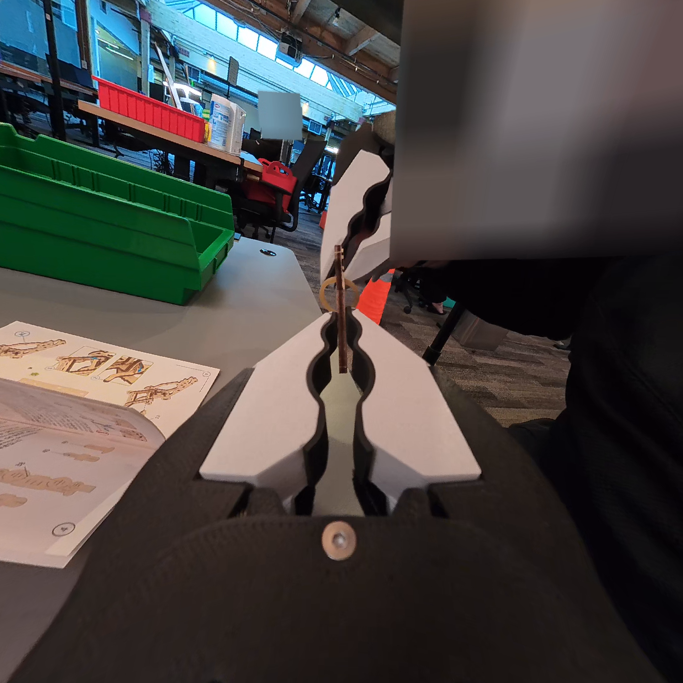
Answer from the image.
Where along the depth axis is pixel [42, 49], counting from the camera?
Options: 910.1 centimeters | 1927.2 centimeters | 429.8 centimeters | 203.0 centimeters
429.8 centimeters
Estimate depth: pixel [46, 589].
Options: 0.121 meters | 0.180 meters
0.121 meters
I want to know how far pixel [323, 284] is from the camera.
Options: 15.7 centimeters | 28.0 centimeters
15.7 centimeters
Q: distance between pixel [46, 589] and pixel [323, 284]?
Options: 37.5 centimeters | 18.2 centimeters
18.2 centimeters
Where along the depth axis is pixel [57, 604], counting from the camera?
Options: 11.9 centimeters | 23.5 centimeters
11.9 centimeters
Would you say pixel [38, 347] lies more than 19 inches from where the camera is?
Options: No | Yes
No
